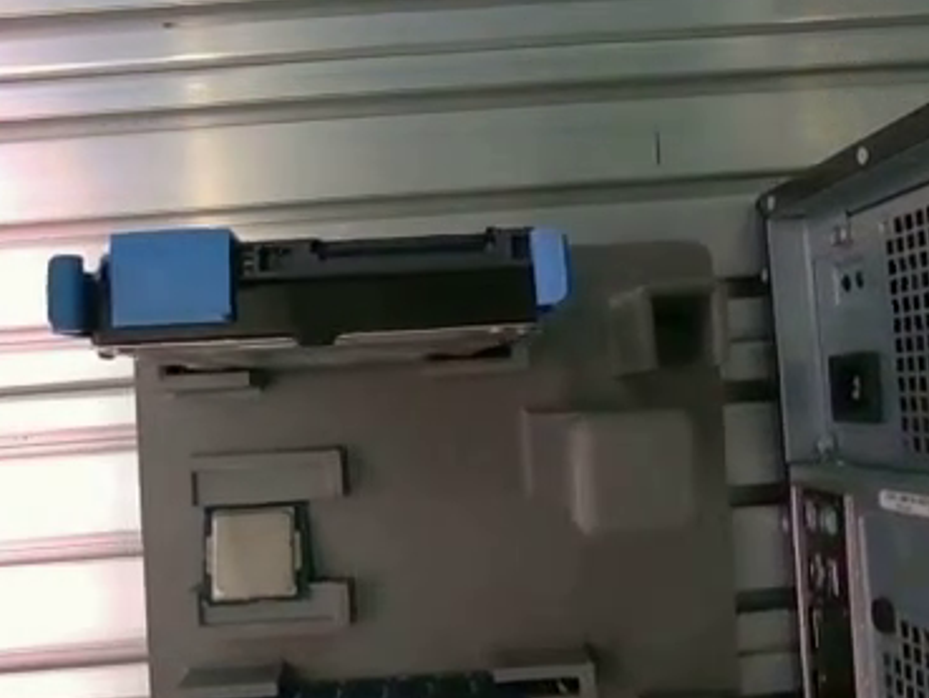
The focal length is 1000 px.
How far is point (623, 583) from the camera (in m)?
0.37
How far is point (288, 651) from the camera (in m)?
0.36
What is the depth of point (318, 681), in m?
0.36
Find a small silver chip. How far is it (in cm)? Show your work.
Location: (250, 540)
Edges: (206, 556), (297, 552)
Size in pixels = √((297 - 206)² + (556 - 552)²) = 91 px
True size ≈ 3.2 cm
Distance from the camera = focal length · true size / size in pixels = 1000 · 3.2 / 91 = 35.2 cm
